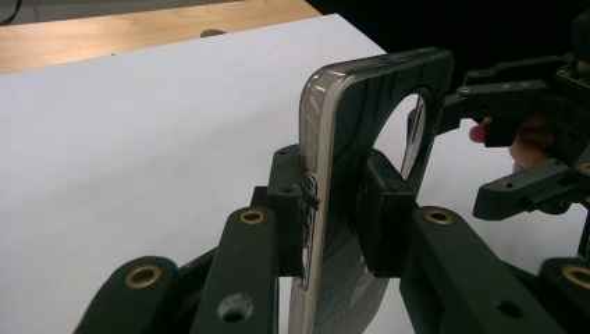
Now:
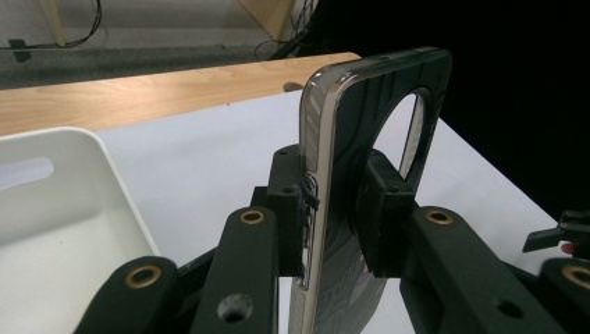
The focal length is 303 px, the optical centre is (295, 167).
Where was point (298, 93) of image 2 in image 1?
[214, 39]
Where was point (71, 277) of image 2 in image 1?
out of view
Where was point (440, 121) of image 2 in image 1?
hidden
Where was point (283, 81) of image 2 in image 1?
[202, 28]
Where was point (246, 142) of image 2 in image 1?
[134, 98]
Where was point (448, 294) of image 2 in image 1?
on the gripper
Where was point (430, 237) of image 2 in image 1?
on the gripper
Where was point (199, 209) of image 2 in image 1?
[49, 185]
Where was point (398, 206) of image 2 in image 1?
on the gripper
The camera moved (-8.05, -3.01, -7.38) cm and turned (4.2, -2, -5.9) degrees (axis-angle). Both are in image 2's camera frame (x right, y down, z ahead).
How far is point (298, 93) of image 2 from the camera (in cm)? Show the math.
Match in image 1: (214, 39)
Lens distortion: small
Corrected for the turn = (214, 39) rotated by (-4.2, 2, 5.9) degrees = (239, 59)
Parallax in x = 239 − 298 = -59 px
Pixels from centre = 239 − 295 = -56 px
Depth = (focal length × move right − pixels from centre × move ahead) ÷ parallax = (303 × (-8.05) − (-56) × (-7.38)) ÷ (-59) = (-2439.15 − 413.28) ÷ (-59) = -2852.43 ÷ (-59) = 48.3 cm
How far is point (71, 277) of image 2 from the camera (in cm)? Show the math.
Match in image 1: out of view, so can't triangulate
Depth by eye ≈ 22.8 cm
